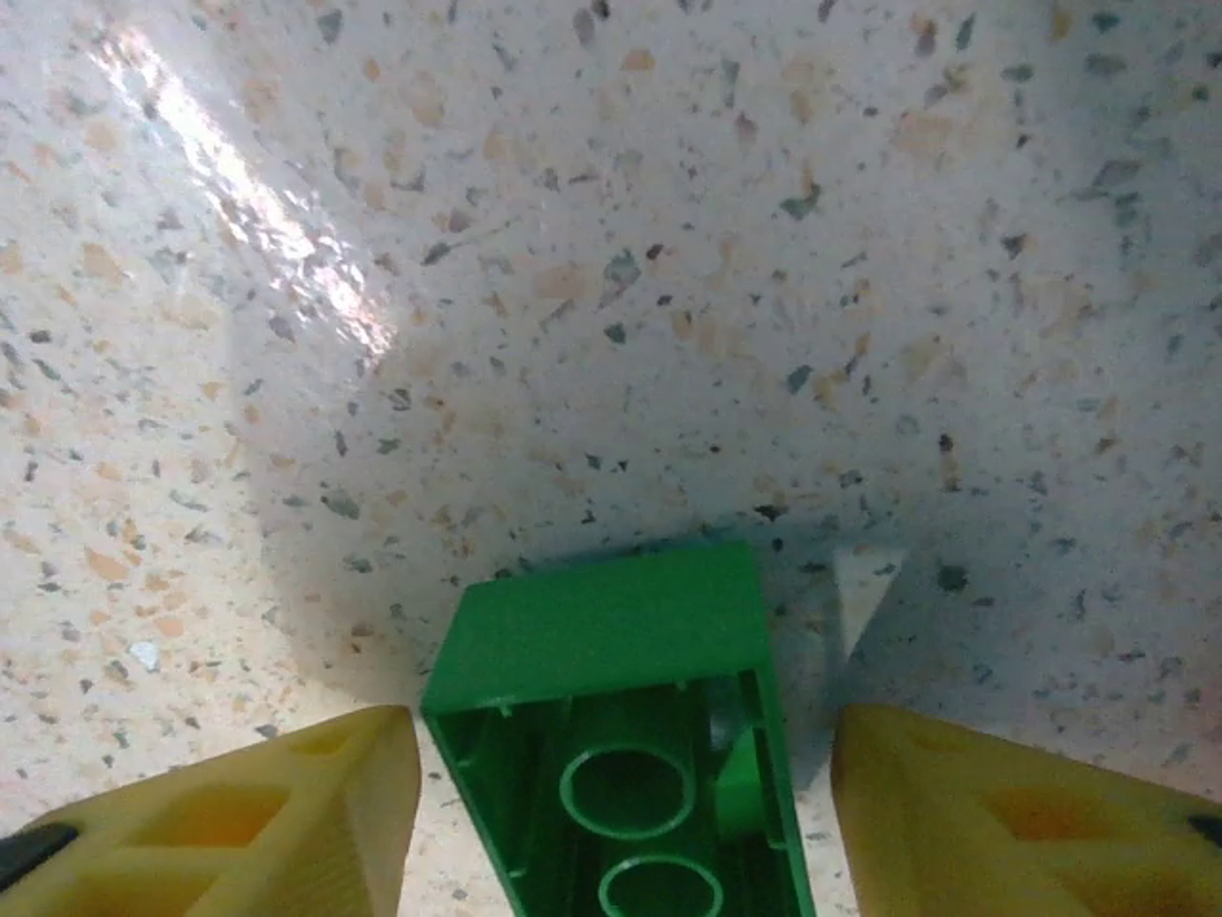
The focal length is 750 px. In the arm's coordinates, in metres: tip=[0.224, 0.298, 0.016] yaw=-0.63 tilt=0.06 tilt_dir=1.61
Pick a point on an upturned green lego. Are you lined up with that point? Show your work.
Upturned green lego: at (608, 660)
Going straight down, the gripper lands at: (624, 743)
Gap right in the picture ≈ -0.001 m
Gap up in the picture ≈ 0.025 m
Picture right, in the arm's axes = (cos(yaw), sin(yaw)) = (cos(-0.63), sin(-0.63)) = (0.808, -0.589)
Picture up, in the arm's axes = (-sin(yaw), cos(yaw)) = (0.589, 0.808)
Move = gap right × picture right + gap up × picture up = -0.001 × (0.808, -0.589) + 0.025 × (0.589, 0.808) = (0.014, 0.021) m
Goal = tip + move = (0.224, 0.298) + (0.014, 0.021) = (0.238, 0.319) m
Distance to move = √(0.014² + 0.021²) = 0.025 m
Lined up (within 0.02 m)? 0.025 ≥ 0.02, so no
